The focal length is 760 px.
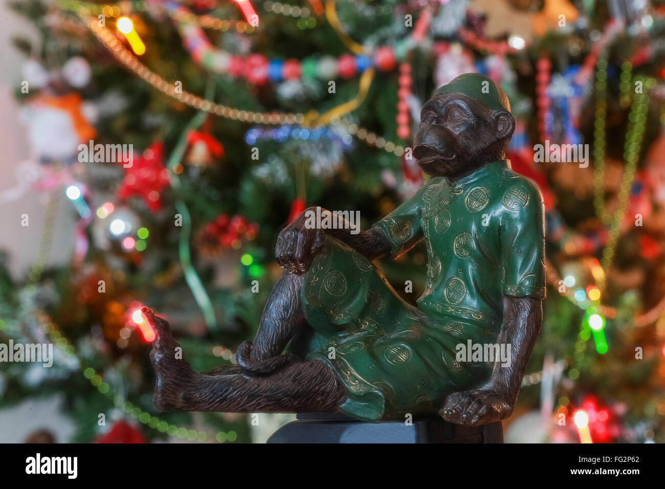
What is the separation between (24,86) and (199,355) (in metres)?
1.06

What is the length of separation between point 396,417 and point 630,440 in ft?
5.11

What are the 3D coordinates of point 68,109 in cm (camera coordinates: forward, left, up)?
(240, 84, 43)

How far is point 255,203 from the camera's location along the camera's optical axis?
2189 mm

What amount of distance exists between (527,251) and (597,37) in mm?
1507

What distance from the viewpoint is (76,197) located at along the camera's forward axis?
2.43m

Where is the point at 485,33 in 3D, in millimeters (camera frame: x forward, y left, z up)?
(2342, -473, 654)

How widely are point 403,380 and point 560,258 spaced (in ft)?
4.65

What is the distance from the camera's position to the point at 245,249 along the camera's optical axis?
2.23 metres

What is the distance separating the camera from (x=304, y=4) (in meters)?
2.29

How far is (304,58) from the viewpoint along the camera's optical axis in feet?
7.84

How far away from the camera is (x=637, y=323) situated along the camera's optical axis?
7.64 feet

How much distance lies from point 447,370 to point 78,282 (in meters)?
1.57

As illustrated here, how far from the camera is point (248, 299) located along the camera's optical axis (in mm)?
2145

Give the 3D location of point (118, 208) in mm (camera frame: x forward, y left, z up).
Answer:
(2270, 641, 108)

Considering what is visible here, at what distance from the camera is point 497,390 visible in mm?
1018

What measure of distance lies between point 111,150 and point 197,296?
0.54m

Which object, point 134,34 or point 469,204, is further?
point 134,34

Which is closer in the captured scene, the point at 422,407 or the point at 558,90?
the point at 422,407

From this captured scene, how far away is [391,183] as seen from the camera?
2176 millimetres
